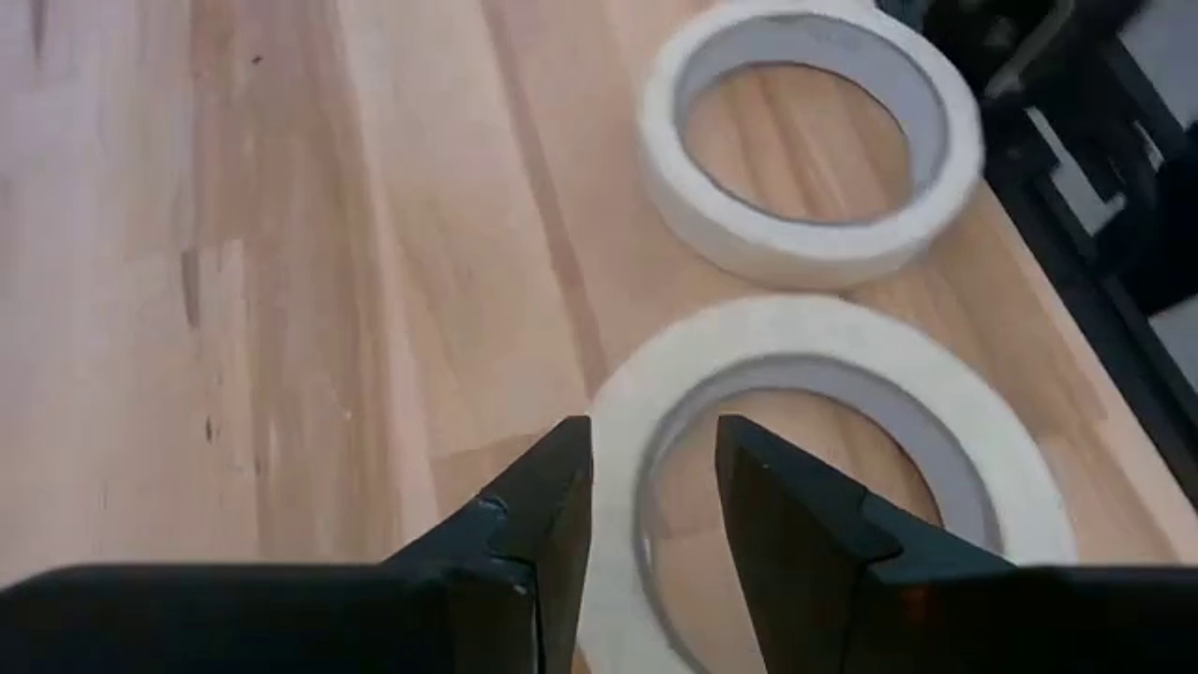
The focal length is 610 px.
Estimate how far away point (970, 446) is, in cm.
13.8
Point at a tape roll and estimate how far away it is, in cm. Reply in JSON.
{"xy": [837, 36], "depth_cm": 19.7}
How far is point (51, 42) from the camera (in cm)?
21.2
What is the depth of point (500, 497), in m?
0.07
